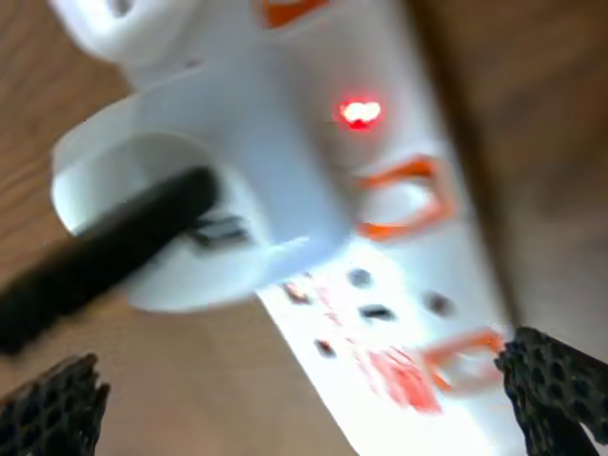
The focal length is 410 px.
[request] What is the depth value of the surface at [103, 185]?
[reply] 0.080 m
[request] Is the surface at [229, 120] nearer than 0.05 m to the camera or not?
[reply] no
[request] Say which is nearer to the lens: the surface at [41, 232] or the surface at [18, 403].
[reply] the surface at [18, 403]
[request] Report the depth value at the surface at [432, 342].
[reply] 0.118 m
